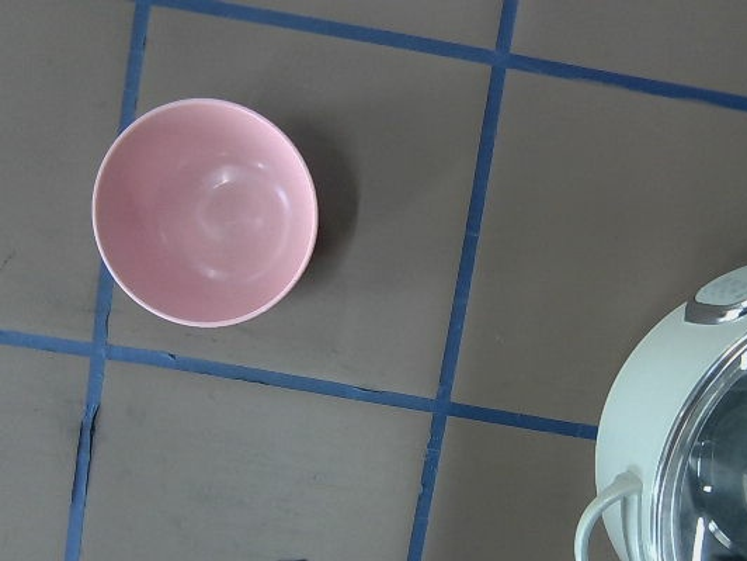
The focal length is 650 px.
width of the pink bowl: 0.133m
